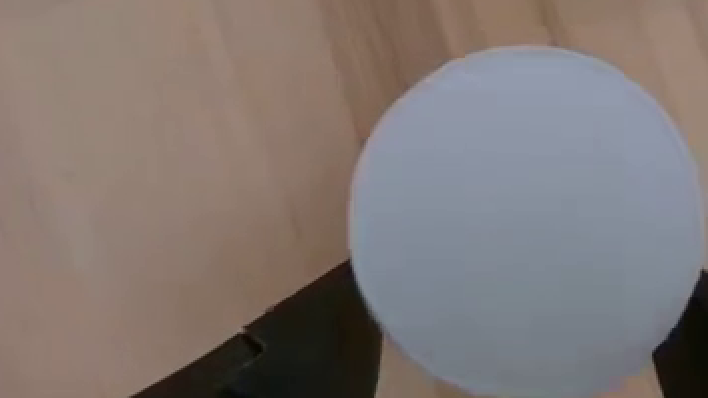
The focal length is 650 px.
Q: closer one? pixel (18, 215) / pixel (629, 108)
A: Pixel (629, 108).
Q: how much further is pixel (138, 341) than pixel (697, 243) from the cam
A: Roughly 8.1 centimetres.
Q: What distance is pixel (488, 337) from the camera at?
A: Roughly 7.6 centimetres.
